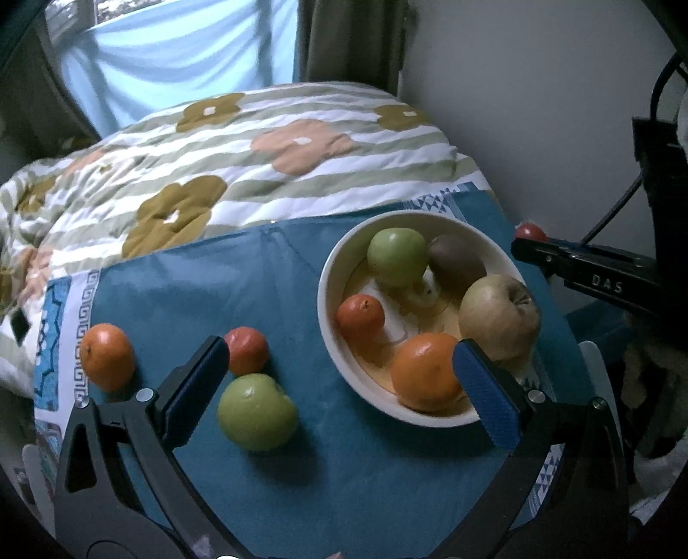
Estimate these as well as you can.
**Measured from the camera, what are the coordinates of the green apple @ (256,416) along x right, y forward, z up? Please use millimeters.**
(-51, 133, -91)

